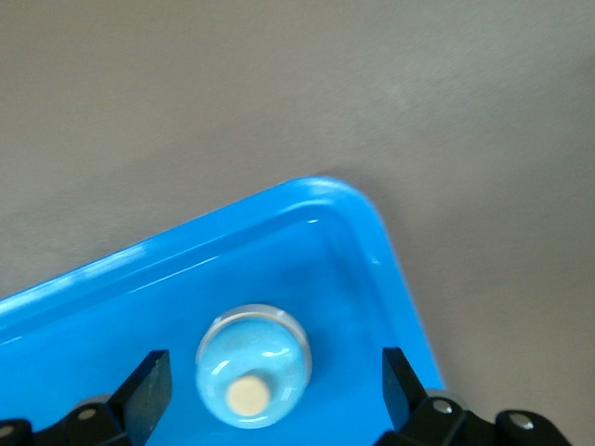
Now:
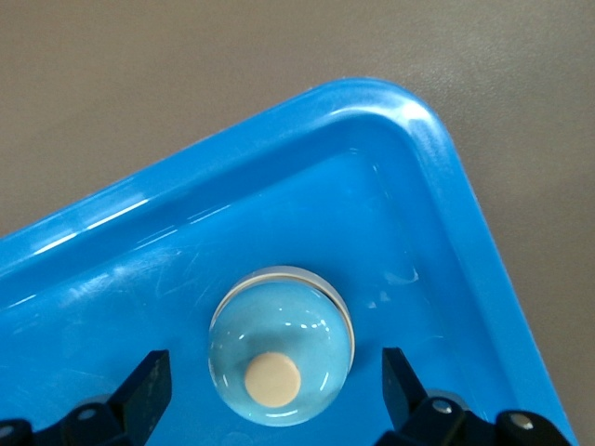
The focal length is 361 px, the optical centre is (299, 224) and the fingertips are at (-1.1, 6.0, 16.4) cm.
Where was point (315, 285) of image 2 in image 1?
[279, 320]
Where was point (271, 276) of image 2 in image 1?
[246, 314]
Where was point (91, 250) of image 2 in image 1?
[99, 294]
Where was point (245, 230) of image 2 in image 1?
[226, 276]
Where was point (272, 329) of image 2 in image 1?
[248, 358]
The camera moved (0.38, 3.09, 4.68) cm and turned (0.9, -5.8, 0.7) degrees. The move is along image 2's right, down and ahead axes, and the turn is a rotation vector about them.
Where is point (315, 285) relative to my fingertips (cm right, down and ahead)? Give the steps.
Match in image 1: (279, 320)
Lens distortion: small
Without the rotation = (279, 320) rotated by (-0.9, 5.8, -0.7) degrees = (317, 326)
Disparity in y = 326 - 285 = 41 px
Pixels from centre = 326 - 224 = 102 px
Depth = (focal length * move down - pixels from centre * move ahead) / disparity = (361 * 3.09 - 102 * 4.68) / 41 = (1115.49 - 477.36) / 41 = 638.13 / 41 = 15.6 cm
Right of the camera = (x - centre x) * depth / focal length = (315 - 299) * 15.6 / 361 = 0.7 cm
Down from the camera = (y - centre y) * depth / focal length = (285 - 224) * 15.6 / 361 = 2.6 cm
From the fingertips = (right, down, depth) - fingertips = (0.7, 2.6, 15.6) - (-1.1, 6.0, 16.4) = (1.8, -3.4, -0.8) cm
Between the fingers? no
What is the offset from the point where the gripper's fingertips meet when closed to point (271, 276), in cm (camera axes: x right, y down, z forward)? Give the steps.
Match in image 1: (246, 314)
Lens distortion: small
Without the rotation = (246, 314) rotated by (-0.9, 5.8, -0.7) degrees = (284, 320)
Disparity in y = 320 - 276 = 44 px
Pixels from centre = 320 - 224 = 96 px
Depth = (focal length * move down - pixels from centre * move ahead) / disparity = (361 * 3.09 - 96 * 4.68) / 44 = (1115.49 - 449.28) / 44 = 666.21 / 44 = 15.1 cm
Right of the camera = (x - centre x) * depth / focal length = (271 - 299) * 15.1 / 361 = -1.2 cm
Down from the camera = (y - centre y) * depth / focal length = (276 - 224) * 15.1 / 361 = 2.2 cm
From the fingertips = (right, down, depth) - fingertips = (-1.2, 2.2, 15.1) - (-1.1, 6.0, 16.4) = (-0.1, -3.8, -1.3) cm
Between the fingers? no
